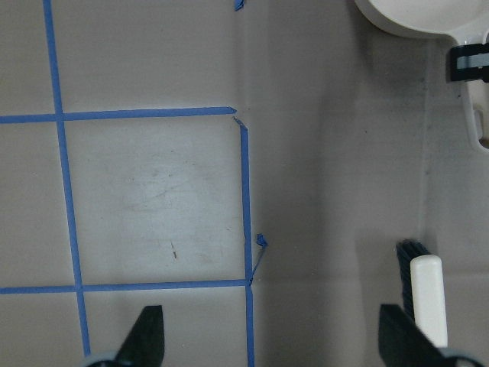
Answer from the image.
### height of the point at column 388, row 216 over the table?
0.0 cm

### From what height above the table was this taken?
46.2 cm

